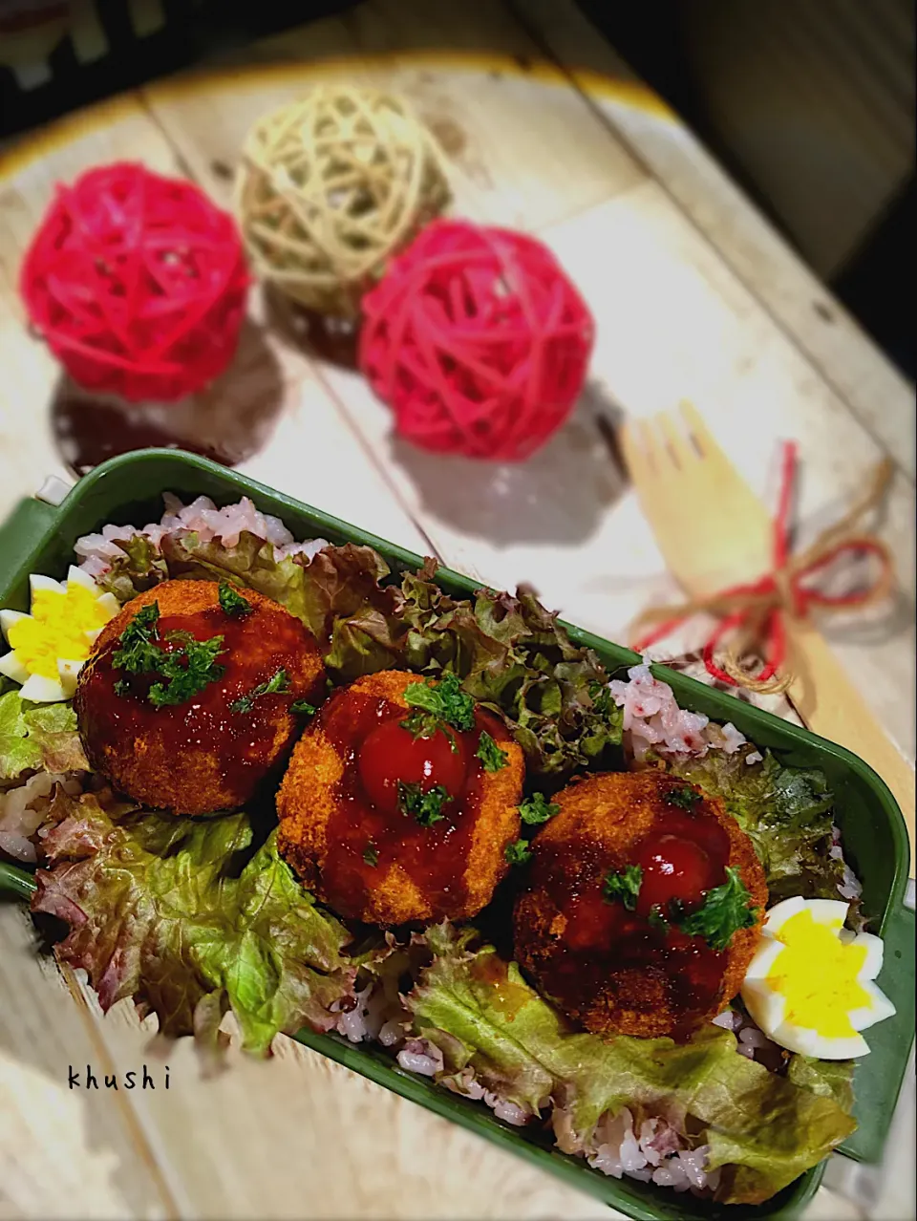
Query: To grasp the hard-boiled egg slice at pixel <815, 980>, what opening width is needed? Give it in millimeters. Just the number.
Result: 35
Query: Would a ruler show the red rattan ball at pixel <477, 342> as wider than 31 mm? Reply YES or NO.
Result: YES
Query: Exceeds 130 mm in width: the fried croquette at pixel <636, 905>? Reply YES or NO.
Result: NO
Query: Which has the lower depth value, the red rattan ball at pixel <477, 342> or the hard-boiled egg slice at pixel <815, 980>?
Result: hard-boiled egg slice
Query: Give me a length estimate for the green leaf lettuce at pixel <623, 1074>. Give it in millimeters. Just the number.
Result: 91
Query: How wide must the gripper open to fit around the decorative rattan ball at pixel <336, 193>? Give it in millimeters. Just the number.
Result: 59
Query: If I drew a straight line from the hard-boiled egg slice at pixel <815, 980> to the decorative rattan ball at pixel <336, 193>, how long would it be? Give it in millimeters. Just the number.
Result: 240
